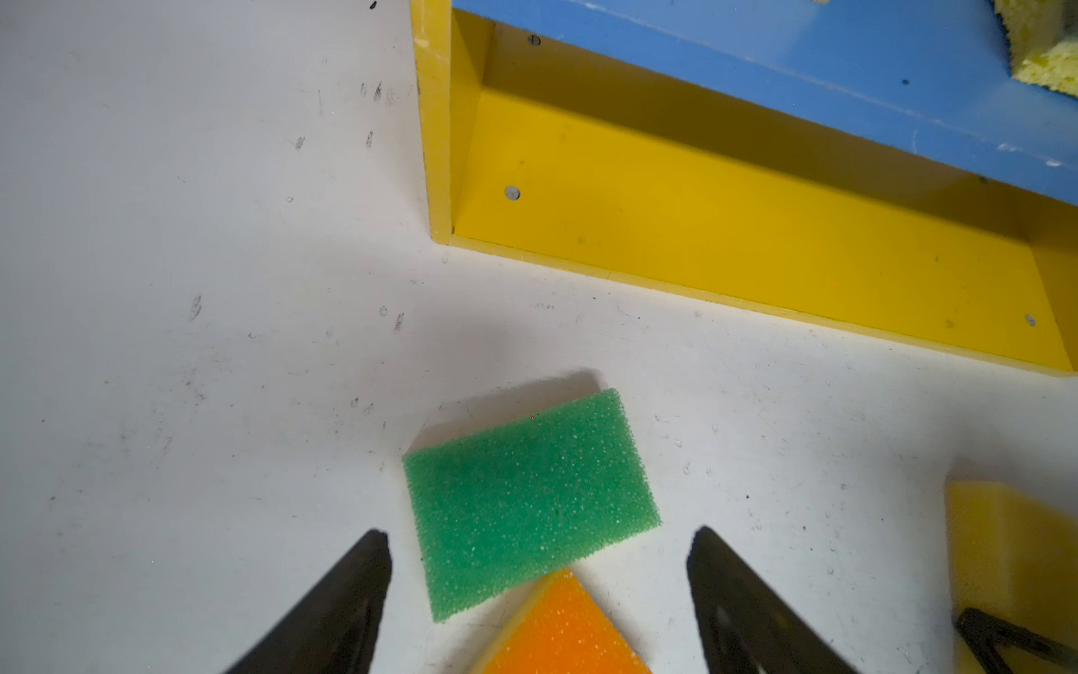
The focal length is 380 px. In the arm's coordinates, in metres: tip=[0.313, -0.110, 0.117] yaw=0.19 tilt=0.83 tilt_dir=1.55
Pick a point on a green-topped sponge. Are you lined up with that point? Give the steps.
Green-topped sponge: at (528, 501)
Spot straight below the gripper: (492, 513)
Offset right in the image ≈ 0.017 m
Offset up in the image ≈ 0.005 m
Image right, in the arm's axes = (cos(yaw), sin(yaw)) = (cos(0.19), sin(0.19)) = (0.982, 0.189)
Image up, in the arm's axes = (-sin(yaw), cos(yaw)) = (-0.189, 0.982)
Move = offset right * image right + offset up * image up = 0.017 * (0.982, 0.189) + 0.005 * (-0.189, 0.982) = (0.016, 0.008) m
Target = tip + move = (0.313, -0.110) + (0.016, 0.008) = (0.329, -0.102) m
Distance to move = sqrt(0.016^2 + 0.008^2) = 0.018 m
Lined up (within 0.02 m)? 0.018 < 0.02, so yes
